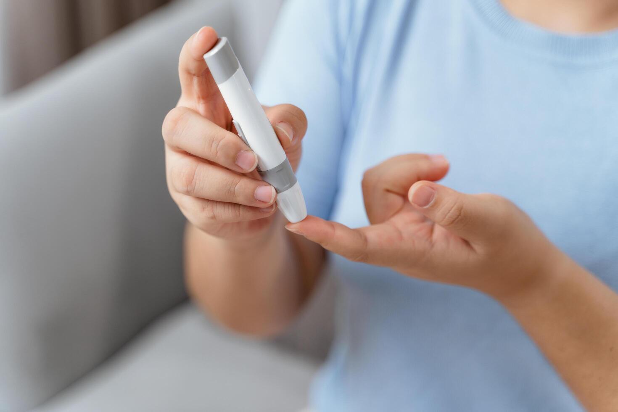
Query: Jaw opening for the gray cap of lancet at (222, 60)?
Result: 1.6 centimetres
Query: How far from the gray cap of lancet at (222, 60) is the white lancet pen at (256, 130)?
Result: 4.1 centimetres
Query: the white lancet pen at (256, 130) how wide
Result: 1.6 centimetres
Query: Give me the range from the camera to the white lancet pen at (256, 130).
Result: 43.8 centimetres
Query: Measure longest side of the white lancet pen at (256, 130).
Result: 9.8 centimetres
